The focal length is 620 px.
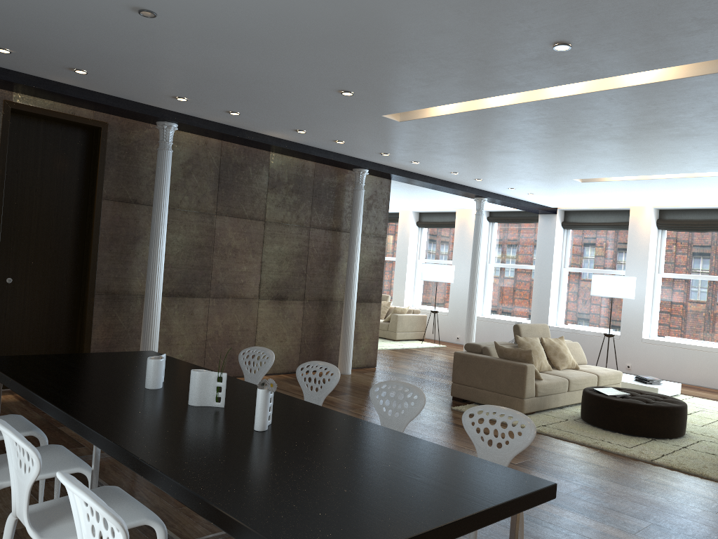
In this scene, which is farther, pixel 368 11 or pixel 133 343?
pixel 133 343

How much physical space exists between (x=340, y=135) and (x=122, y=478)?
443 cm

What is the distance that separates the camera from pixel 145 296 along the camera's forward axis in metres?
6.70

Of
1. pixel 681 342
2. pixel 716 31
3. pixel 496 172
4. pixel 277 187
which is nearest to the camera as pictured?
pixel 716 31

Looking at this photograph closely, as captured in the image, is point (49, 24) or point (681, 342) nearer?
point (49, 24)

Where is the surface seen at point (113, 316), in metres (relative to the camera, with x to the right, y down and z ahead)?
(-2.65, 0.51, 6.70)

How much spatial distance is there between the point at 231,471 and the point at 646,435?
535 centimetres

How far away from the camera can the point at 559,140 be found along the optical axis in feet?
21.3

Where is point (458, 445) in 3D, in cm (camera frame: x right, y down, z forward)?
(88, 156, 553)

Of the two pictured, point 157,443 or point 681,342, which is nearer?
point 157,443

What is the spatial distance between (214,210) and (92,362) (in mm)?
3627

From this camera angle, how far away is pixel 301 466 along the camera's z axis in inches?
92.0

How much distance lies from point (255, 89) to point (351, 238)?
140 inches

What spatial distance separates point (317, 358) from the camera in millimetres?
8759

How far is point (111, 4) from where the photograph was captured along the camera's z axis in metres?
3.85

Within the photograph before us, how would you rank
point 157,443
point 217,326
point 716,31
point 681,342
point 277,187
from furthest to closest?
point 681,342
point 277,187
point 217,326
point 716,31
point 157,443

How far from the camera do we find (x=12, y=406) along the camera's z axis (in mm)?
5618

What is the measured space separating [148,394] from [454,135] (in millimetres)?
4509

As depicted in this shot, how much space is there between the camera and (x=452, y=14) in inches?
141

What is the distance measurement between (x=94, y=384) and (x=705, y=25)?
395 centimetres

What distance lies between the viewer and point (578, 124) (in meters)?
5.80

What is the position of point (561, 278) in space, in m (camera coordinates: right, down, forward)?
(4.08, 0.19, 12.55)

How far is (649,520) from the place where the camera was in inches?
160
